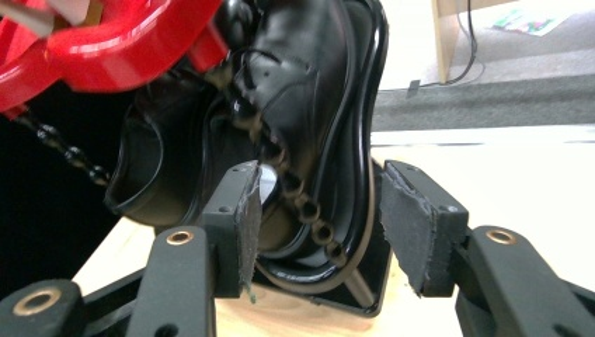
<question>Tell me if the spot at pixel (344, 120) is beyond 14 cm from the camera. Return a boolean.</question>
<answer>true</answer>
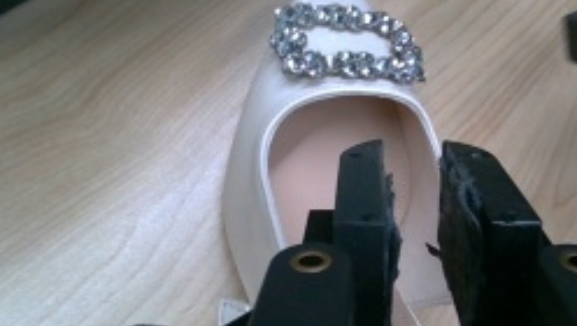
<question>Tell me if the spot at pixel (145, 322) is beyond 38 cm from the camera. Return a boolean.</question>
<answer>false</answer>
